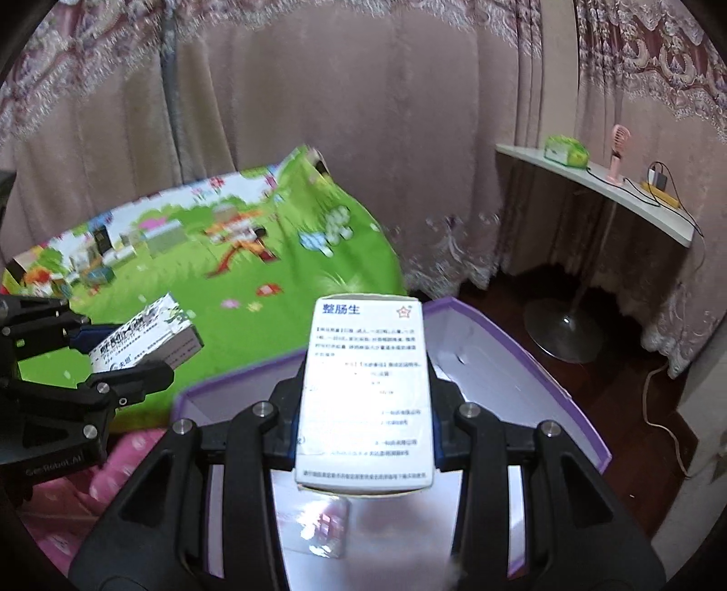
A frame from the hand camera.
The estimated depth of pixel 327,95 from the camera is 61 centimetres.
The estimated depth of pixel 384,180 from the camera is 76 centimetres.
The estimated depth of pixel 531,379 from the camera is 22 centimetres.
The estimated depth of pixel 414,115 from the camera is 66 centimetres.
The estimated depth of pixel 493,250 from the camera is 104 centimetres.
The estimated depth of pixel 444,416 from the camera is 8 centimetres.
